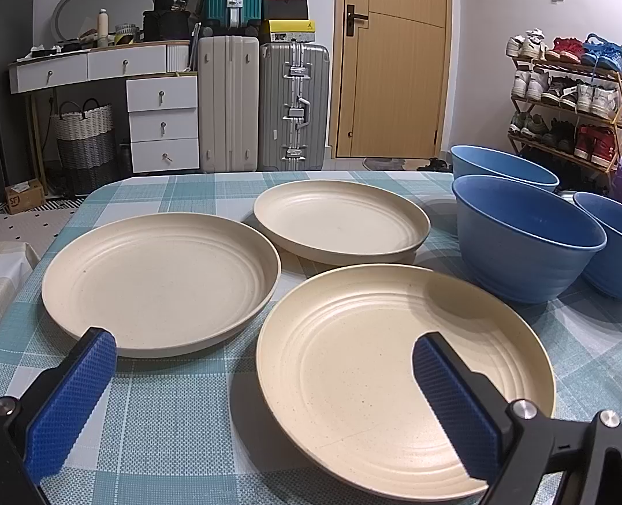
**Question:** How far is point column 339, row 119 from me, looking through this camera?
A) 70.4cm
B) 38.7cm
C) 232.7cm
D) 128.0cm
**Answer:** C) 232.7cm

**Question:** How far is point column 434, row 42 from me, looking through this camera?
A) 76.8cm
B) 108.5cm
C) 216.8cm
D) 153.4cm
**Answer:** C) 216.8cm

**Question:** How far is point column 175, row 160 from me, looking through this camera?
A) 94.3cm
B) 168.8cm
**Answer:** B) 168.8cm

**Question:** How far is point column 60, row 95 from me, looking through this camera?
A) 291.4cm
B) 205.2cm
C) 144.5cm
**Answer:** C) 144.5cm

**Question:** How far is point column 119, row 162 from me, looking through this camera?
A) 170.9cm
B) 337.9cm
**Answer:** A) 170.9cm

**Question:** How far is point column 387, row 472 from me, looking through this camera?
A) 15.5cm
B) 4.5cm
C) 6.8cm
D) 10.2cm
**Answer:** A) 15.5cm

